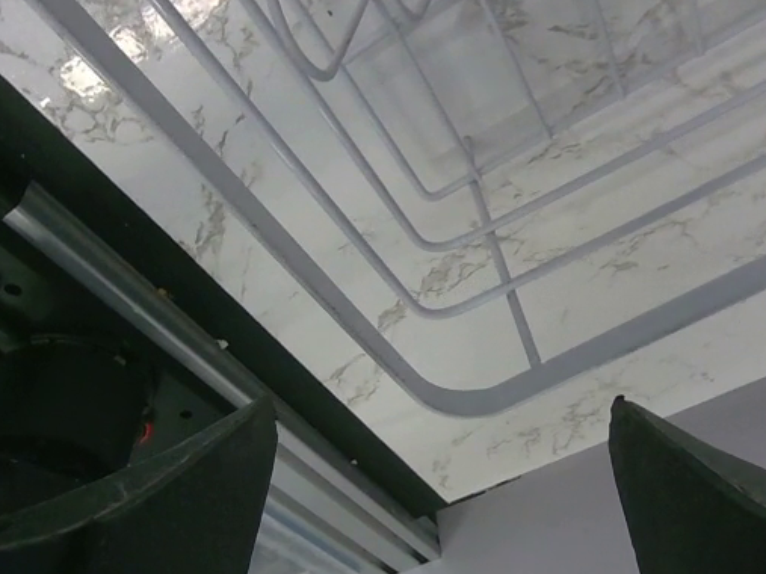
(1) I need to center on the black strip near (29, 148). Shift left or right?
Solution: left
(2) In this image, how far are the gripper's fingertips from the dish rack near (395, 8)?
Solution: approximately 14.5 cm
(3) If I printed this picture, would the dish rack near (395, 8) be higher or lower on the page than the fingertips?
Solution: higher
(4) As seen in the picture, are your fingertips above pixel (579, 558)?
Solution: yes
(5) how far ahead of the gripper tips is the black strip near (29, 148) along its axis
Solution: approximately 11.6 cm
